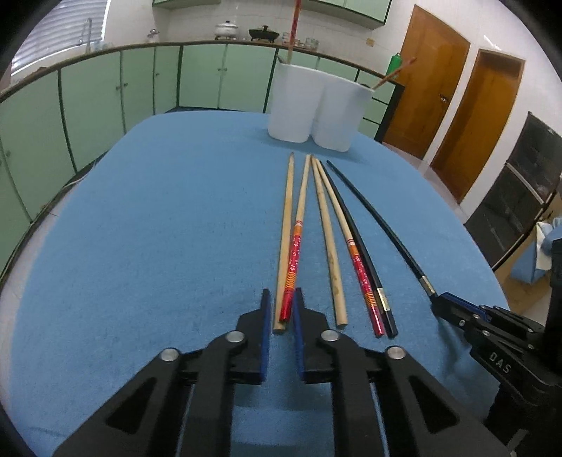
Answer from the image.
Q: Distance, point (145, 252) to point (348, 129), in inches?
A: roughly 12.4 inches
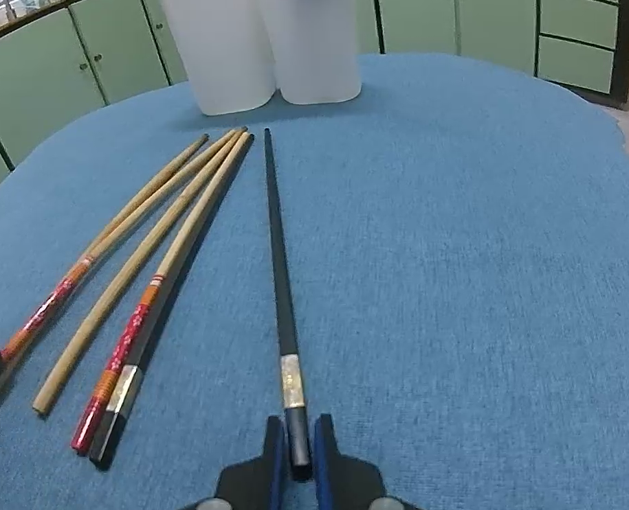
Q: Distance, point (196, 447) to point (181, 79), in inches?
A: roughly 82.9 inches
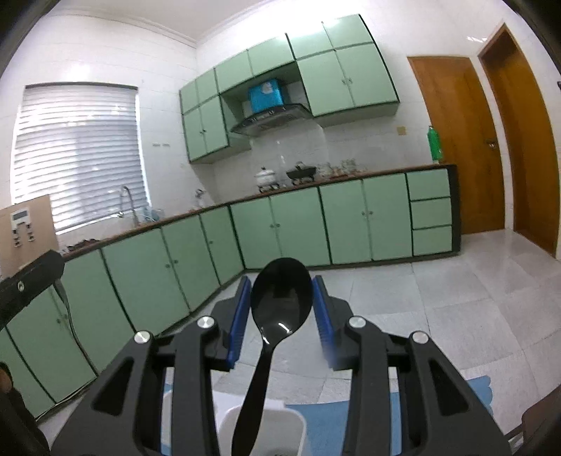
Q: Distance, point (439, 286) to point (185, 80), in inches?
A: roughly 137.1 inches
